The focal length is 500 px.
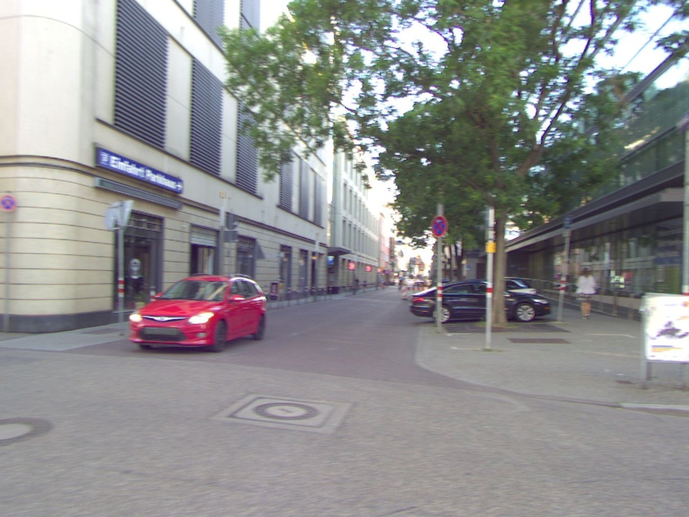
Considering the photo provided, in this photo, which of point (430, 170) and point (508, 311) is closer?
point (430, 170)

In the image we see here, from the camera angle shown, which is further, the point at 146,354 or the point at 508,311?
the point at 508,311

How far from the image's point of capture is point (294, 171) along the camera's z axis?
35916 millimetres

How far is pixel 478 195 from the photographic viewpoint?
45.3 ft

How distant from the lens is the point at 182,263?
61.8 ft

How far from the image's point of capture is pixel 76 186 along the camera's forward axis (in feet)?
42.2

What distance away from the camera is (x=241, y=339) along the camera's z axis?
11.3m

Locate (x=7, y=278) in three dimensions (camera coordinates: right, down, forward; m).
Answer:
(-8.43, 0.49, 11.81)

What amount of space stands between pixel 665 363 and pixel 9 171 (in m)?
14.4

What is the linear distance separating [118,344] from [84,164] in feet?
19.4

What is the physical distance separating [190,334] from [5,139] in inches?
292

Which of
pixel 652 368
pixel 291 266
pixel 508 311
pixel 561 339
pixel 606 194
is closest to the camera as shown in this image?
pixel 652 368

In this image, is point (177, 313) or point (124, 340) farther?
point (124, 340)

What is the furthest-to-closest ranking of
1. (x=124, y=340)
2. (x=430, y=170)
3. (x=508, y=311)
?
(x=508, y=311), (x=430, y=170), (x=124, y=340)

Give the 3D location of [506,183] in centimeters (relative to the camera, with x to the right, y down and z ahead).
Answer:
(435, -194, 1432)

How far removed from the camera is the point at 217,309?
9614 mm

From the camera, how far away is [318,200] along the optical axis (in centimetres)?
4375

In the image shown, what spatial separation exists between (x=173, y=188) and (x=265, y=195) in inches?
445

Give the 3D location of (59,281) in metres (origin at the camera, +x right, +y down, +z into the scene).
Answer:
(-7.37, 0.56, 12.31)

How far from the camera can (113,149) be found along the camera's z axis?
14483 millimetres

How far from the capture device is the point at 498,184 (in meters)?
15.8

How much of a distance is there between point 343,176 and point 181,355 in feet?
165

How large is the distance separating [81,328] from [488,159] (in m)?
12.6
